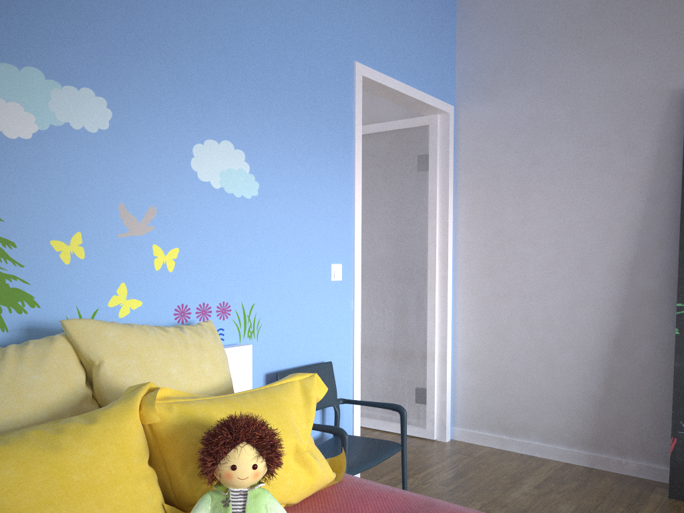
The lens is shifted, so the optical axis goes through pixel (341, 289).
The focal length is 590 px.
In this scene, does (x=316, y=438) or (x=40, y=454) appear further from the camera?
(x=316, y=438)

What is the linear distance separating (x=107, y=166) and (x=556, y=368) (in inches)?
104

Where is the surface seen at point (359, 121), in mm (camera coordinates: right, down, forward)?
(88, -834, 2951)

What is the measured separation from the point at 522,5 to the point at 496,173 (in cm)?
98

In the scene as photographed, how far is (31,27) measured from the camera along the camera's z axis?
1.71m

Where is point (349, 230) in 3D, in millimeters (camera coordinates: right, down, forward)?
(35, -291, 2924)

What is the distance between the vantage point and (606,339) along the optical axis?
128 inches

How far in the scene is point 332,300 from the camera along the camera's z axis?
284 centimetres

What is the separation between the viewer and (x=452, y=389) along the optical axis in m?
3.83

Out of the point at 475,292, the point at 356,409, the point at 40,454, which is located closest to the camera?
the point at 40,454

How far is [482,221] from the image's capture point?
144 inches

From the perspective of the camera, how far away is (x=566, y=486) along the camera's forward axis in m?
3.01

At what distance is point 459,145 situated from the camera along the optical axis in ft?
12.3

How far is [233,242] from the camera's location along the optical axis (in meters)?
2.34

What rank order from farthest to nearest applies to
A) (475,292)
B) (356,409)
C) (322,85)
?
(475,292) > (356,409) > (322,85)

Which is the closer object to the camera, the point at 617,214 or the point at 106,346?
the point at 106,346

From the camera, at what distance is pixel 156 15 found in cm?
204

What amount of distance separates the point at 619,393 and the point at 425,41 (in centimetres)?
227

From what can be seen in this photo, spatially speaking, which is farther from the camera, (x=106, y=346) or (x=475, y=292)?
(x=475, y=292)

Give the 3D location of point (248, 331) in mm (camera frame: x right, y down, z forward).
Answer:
(-381, 174, 2417)

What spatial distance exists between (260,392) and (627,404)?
234 cm

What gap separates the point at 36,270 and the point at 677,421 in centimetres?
285

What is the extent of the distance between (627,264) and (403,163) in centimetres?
149
